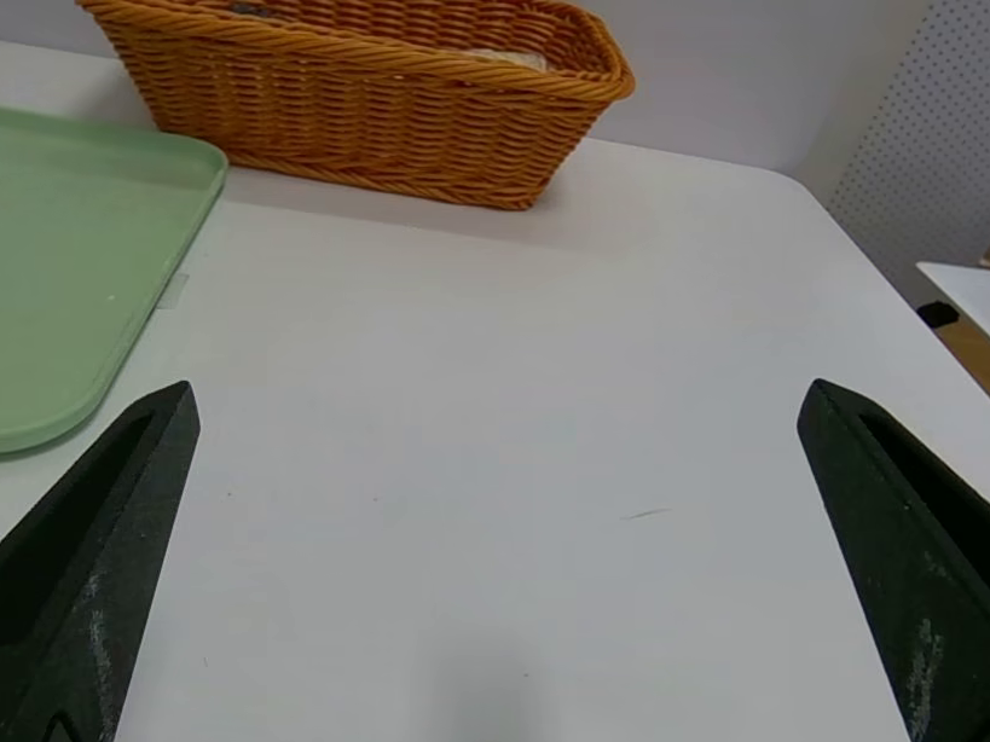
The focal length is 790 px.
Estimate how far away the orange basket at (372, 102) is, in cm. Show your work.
Actual span ≈ 26.0 cm
Opposite edges: (145, 105), (611, 105)
Span in the image = 611 - 145 = 466 px
Depth = focal length · actual span / span in the image = 790 · 26.0 / 466 = 44.1 cm
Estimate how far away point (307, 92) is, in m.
0.42
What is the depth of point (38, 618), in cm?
8.1
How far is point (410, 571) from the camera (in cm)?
23.4
